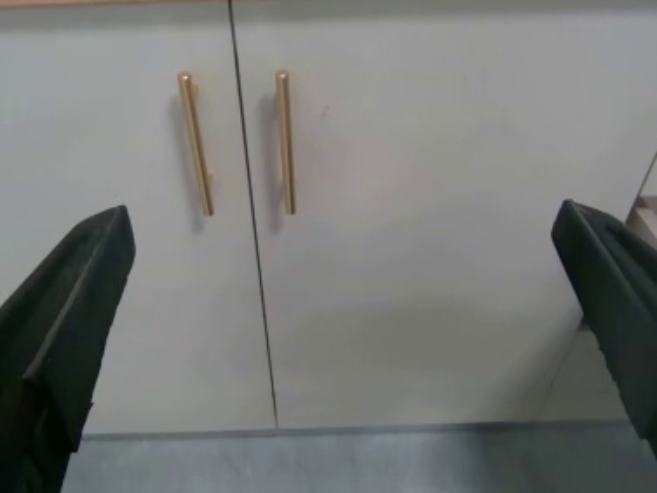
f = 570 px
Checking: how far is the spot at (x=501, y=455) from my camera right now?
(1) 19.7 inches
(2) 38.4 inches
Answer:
2
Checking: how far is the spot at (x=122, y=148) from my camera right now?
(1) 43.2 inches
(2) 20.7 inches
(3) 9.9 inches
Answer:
2
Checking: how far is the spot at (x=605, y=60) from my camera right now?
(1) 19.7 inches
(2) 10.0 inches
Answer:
1
